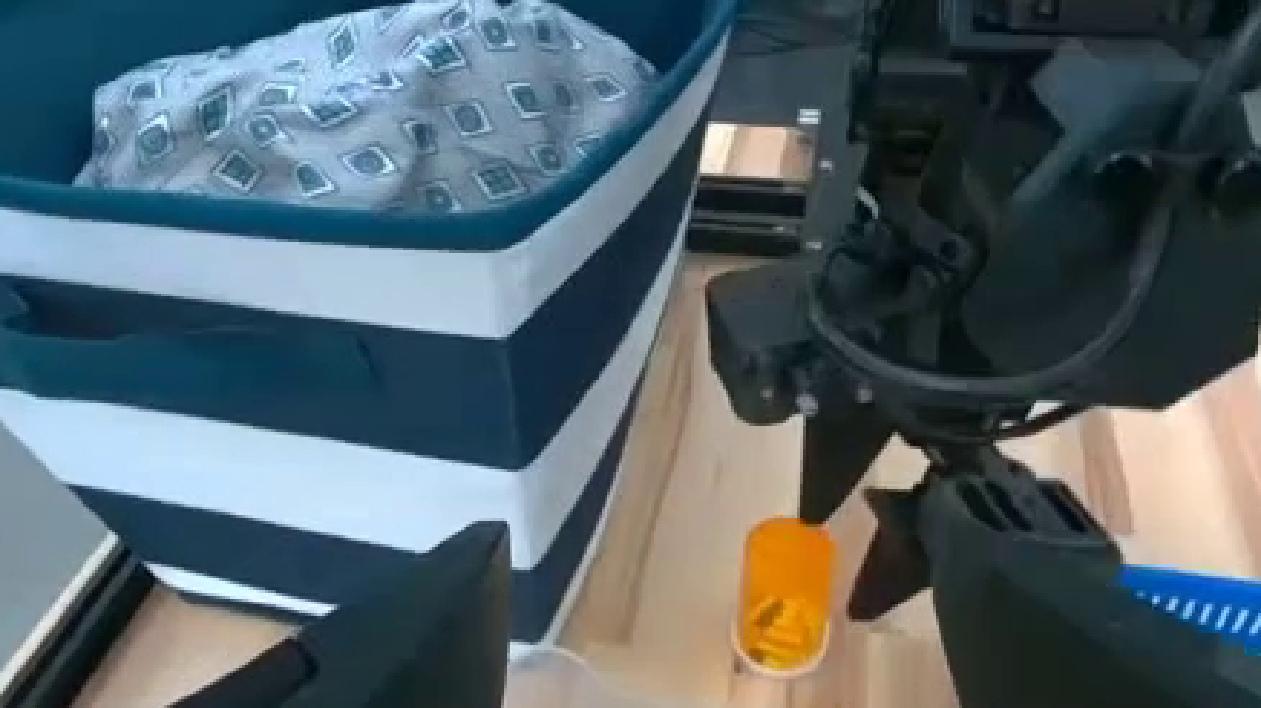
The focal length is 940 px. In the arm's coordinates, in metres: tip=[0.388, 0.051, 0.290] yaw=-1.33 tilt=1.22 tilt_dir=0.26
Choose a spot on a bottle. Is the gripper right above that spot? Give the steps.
Bottle: at (784, 594)
Going straight down, the gripper lands: below the picture
Error right in the picture ≈ 0.031 m
Error up in the picture ≈ 0.183 m
Picture right, in the arm's axes = (cos(yaw), sin(yaw)) = (cos(-1.33), sin(-1.33)) = (0.238, -0.971)
Picture up, in the arm's axes = (-sin(yaw), cos(yaw)) = (0.971, 0.238)
Move = error right × picture right + error up × picture up = 0.031 × (0.238, -0.971) + 0.183 × (0.971, 0.238) = (0.185, 0.013) m
Goal = tip + move = (0.388, 0.051) + (0.185, 0.013) = (0.573, 0.064) m
Distance to move = √(0.185² + 0.013²) = 0.185 m
Lined up (within 0.02 m)? 0.185 ≥ 0.02, so no
